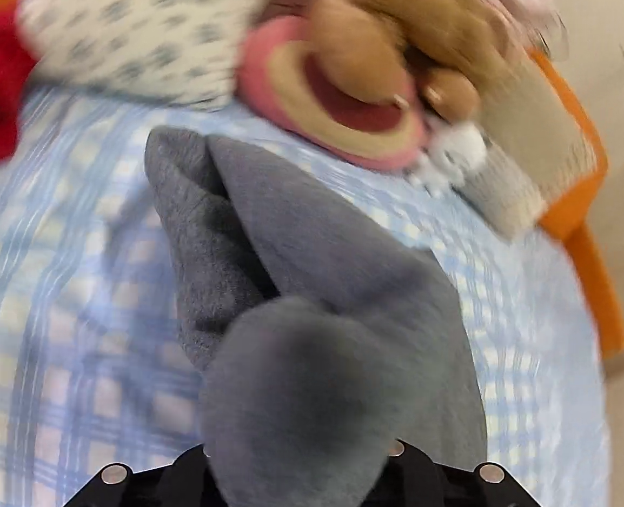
Input: Estimate how far from the lens the sheet near x=51, y=308 is.
Output: ~8.7 inches
Input: Estimate how far from the lens the point at x=170, y=297 is.
Output: ~10.3 inches
Input: does the point at x=148, y=504 exceed 4.1 inches in distance from the camera
Output: no
Input: Quick one: depth of the point at x=146, y=340?
Output: ~9.1 inches
Input: I need to know if the point at x=81, y=413 is closer than 5 inches to the camera.
Output: no
Input: Which object, the point at x=163, y=101 or the point at x=535, y=338, has more distance to the camera?
Output: the point at x=535, y=338
Input: How far off is the point at x=527, y=137 from whoever took this picture?
Output: ~21.5 inches
